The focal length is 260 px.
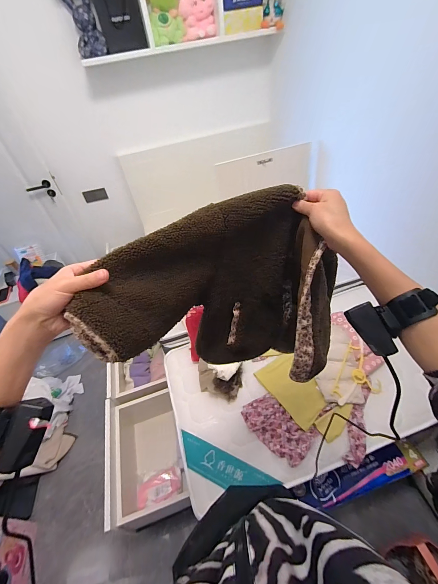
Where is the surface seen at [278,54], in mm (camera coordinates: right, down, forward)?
(357, -1426, 1546)

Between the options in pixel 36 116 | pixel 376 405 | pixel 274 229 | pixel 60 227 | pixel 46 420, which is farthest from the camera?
pixel 60 227

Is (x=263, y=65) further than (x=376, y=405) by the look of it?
Yes

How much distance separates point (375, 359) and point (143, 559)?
127.9 centimetres

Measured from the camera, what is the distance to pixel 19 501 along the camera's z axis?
121.6 centimetres

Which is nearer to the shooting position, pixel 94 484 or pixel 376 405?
pixel 376 405

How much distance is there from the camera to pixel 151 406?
4.375 feet

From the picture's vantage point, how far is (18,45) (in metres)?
1.30

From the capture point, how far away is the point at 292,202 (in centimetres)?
41.4

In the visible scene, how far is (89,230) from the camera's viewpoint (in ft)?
6.52

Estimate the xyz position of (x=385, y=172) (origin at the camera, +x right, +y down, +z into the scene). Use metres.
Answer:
(0.960, -0.686, 1.480)

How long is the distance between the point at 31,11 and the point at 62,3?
0.15 metres

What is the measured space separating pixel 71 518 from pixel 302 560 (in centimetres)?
144.6

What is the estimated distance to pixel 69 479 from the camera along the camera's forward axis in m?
1.32

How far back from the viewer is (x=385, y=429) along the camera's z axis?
977 mm

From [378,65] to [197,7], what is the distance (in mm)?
1021

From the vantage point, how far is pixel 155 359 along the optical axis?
58.31 inches

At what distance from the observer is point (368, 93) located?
1.43 meters

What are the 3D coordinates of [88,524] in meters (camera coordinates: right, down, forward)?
(-0.599, 1.069, 1.181)

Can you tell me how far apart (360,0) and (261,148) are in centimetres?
76.7

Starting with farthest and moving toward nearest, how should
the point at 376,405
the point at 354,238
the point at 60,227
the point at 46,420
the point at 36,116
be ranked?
the point at 60,227 > the point at 36,116 > the point at 376,405 > the point at 354,238 > the point at 46,420

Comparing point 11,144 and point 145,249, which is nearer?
point 145,249

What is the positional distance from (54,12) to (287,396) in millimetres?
2124
